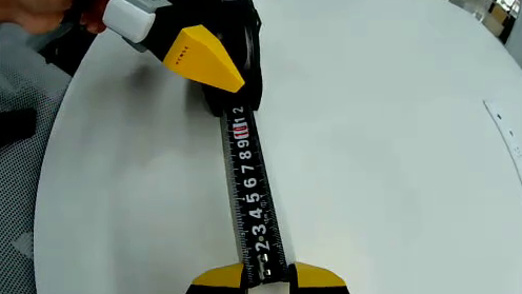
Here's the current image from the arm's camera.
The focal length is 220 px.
Operator: Ignore everything else; how wide is the tape measure at pixel (258, 233), in centimetres? Tell me briefly.
Robot: 2.3 cm or so.
